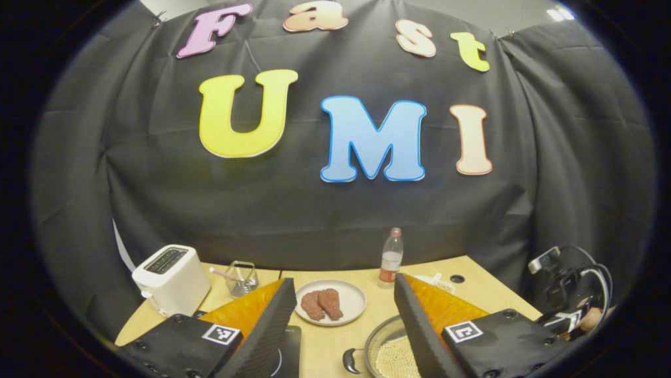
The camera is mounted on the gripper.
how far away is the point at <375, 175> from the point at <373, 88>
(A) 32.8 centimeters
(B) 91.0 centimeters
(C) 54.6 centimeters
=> A
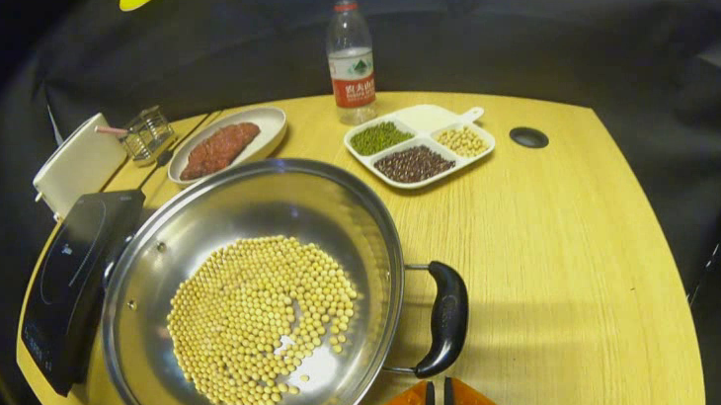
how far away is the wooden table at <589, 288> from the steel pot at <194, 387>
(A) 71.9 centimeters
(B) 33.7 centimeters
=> B
